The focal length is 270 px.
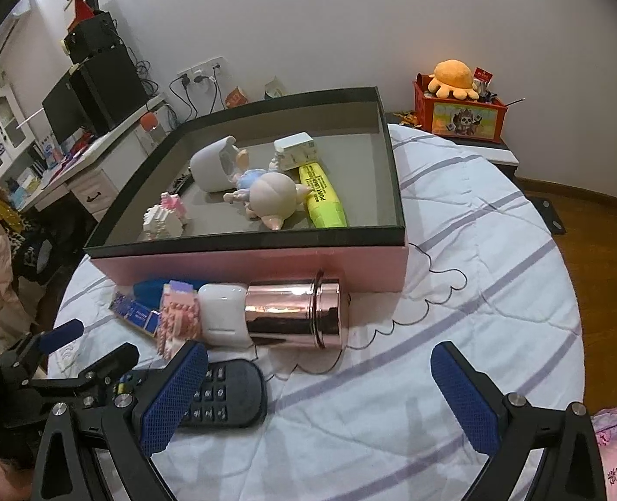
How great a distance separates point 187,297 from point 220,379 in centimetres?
5.6

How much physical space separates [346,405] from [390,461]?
1.65 inches

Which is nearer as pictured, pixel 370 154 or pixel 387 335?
pixel 387 335

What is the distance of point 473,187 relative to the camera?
21.1 centimetres

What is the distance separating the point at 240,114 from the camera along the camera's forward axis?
0.316 metres

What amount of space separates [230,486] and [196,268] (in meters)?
0.148

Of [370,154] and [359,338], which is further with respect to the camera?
[370,154]

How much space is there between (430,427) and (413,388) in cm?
2.5

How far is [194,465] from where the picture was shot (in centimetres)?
11.7

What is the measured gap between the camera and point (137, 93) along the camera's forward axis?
88.7cm

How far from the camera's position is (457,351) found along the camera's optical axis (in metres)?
0.088

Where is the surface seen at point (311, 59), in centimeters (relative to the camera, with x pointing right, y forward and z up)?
(0.3, 88.4, 77.8)

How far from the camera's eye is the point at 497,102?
0.679 m

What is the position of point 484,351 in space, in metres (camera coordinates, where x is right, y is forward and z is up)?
(0.107, 0.127, -0.060)

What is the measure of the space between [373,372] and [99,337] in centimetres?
25.5

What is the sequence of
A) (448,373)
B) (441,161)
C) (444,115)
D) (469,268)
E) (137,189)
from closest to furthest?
(448,373) < (469,268) < (441,161) < (137,189) < (444,115)

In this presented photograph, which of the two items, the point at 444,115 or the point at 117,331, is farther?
the point at 444,115

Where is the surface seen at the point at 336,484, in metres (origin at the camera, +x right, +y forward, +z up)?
(0.014, 0.100, -0.123)

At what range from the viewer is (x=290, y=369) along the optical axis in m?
0.151

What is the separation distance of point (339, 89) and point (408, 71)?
861 millimetres

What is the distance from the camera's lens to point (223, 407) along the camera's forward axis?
0.132m

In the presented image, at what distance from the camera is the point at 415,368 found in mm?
134

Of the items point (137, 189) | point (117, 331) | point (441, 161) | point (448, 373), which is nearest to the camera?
point (448, 373)
